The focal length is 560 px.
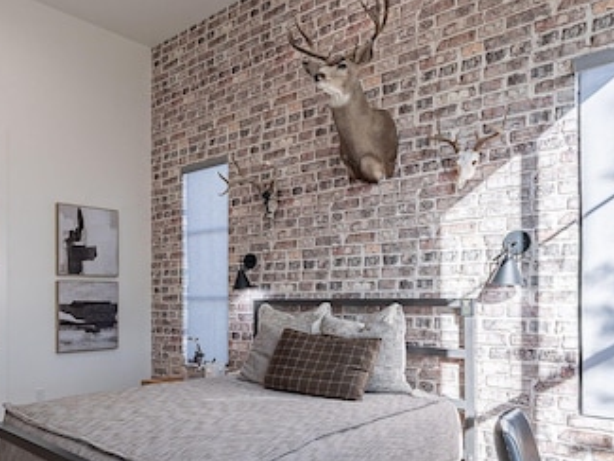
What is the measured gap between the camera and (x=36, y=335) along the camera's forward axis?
4162 mm

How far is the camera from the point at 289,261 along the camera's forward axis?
163 inches

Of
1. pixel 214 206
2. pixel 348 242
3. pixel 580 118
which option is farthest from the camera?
pixel 214 206

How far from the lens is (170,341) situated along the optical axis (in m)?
4.90

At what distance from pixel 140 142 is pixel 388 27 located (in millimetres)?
2507

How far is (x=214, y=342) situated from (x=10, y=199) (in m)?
2.02

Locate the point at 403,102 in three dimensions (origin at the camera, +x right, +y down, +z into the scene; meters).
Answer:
(0.56, -0.77, 3.76)

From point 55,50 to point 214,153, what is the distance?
1.60 m

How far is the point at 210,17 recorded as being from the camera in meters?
4.93

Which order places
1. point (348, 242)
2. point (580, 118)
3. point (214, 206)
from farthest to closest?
point (214, 206)
point (348, 242)
point (580, 118)

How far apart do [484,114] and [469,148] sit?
20 centimetres

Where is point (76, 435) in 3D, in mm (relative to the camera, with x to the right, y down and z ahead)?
(-911, 813, 2014)

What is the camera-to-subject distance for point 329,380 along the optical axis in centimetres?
301

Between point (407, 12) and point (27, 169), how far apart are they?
297cm

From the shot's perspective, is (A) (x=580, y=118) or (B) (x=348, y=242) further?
(B) (x=348, y=242)

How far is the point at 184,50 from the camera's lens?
5149mm

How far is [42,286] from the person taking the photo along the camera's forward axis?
4244 millimetres

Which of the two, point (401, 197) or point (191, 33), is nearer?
point (401, 197)

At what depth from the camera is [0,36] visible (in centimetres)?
418

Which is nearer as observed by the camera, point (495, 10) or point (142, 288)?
point (495, 10)

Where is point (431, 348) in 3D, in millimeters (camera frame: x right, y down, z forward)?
(705, 707, 3415)

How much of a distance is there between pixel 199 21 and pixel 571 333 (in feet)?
12.4

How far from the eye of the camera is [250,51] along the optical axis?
461cm
